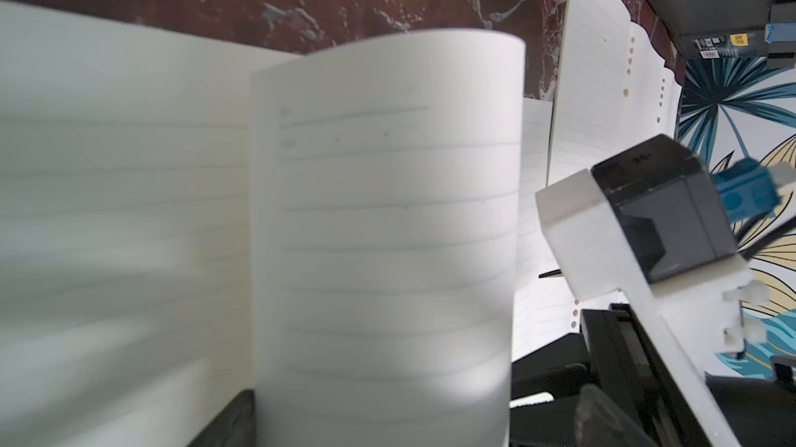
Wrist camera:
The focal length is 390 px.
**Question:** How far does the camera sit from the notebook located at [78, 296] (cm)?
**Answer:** 8.7 centimeters

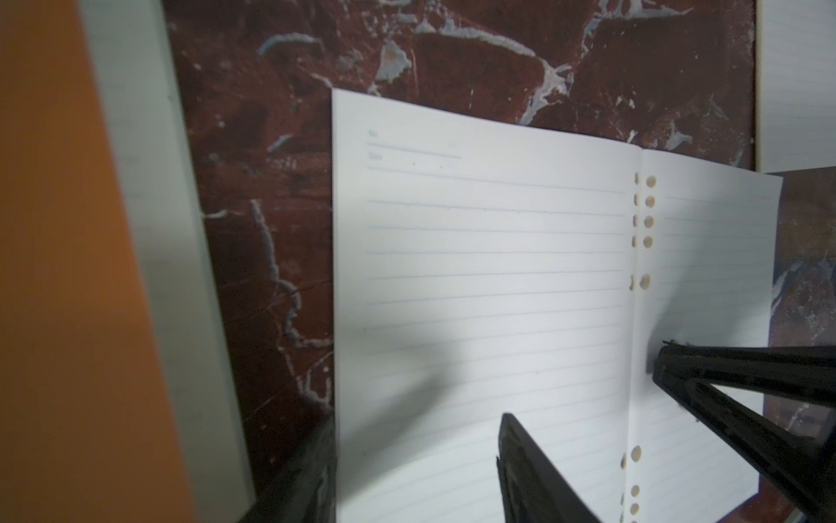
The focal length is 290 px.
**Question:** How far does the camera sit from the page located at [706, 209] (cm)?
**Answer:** 17.0 centimeters

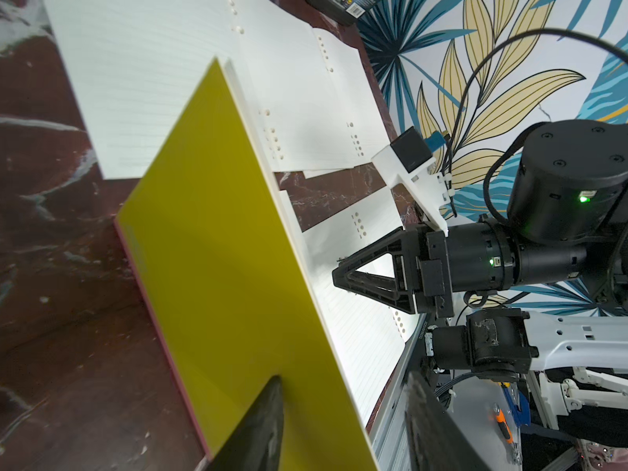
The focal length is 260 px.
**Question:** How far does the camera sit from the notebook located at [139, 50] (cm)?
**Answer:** 19.9 centimeters

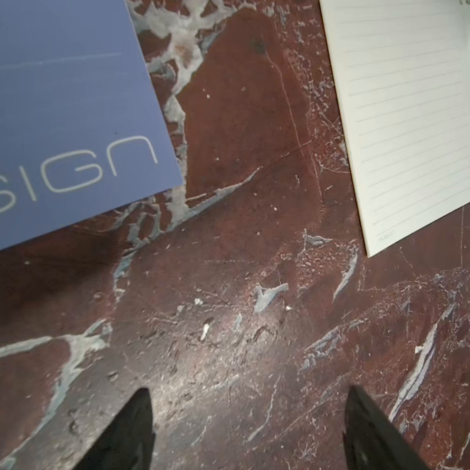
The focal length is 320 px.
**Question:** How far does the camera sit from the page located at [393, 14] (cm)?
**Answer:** 21.8 centimeters

